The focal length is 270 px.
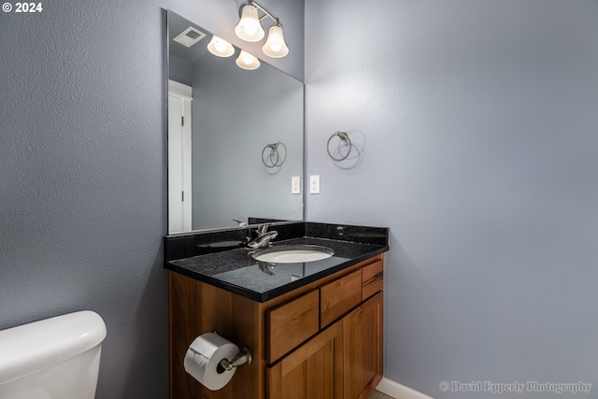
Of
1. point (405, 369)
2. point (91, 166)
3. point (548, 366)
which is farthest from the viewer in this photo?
point (405, 369)

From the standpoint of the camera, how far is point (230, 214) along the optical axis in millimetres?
1436

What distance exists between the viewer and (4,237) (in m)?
0.78

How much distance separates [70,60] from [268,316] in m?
1.06

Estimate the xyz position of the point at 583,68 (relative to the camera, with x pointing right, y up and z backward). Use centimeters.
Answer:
(111, 51, -104)

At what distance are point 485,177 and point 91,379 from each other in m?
1.65

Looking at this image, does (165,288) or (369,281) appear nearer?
(165,288)

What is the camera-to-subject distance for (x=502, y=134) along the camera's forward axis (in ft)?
3.87

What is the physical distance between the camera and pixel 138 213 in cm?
105

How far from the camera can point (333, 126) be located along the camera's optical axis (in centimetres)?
169

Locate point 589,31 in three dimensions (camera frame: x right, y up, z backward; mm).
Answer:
(1123, 651, -1030)

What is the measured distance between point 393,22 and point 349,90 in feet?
1.33

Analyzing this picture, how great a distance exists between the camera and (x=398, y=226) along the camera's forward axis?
4.75 feet

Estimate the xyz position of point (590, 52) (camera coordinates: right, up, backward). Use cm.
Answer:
(112, 56, -103)

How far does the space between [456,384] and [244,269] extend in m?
1.19

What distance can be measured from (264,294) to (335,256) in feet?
1.75

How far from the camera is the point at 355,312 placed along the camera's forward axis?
1.21 meters

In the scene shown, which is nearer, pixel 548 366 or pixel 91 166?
pixel 91 166

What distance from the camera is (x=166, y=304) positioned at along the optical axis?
1123 mm

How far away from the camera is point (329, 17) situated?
1.72 meters

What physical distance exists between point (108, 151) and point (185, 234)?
43 centimetres

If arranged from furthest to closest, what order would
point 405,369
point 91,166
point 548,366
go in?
1. point 405,369
2. point 548,366
3. point 91,166

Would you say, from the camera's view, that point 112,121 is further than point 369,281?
No
